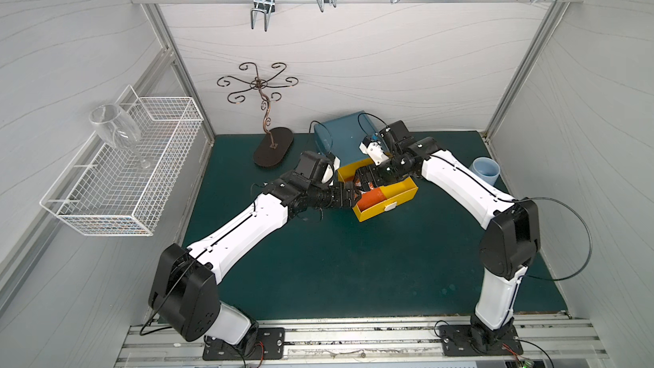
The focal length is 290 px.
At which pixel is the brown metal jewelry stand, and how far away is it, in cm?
(275, 143), 117.0 cm
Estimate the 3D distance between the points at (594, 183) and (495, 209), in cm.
48.2
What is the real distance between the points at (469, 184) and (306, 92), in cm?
74.3
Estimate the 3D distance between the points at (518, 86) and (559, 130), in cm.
25.0
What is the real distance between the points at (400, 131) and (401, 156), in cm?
8.3
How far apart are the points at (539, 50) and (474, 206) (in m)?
0.73
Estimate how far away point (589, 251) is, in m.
0.45
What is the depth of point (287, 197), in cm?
57.6
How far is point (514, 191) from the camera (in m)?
1.13
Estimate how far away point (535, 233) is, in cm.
51.7
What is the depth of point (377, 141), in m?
0.81
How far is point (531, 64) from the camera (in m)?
0.99
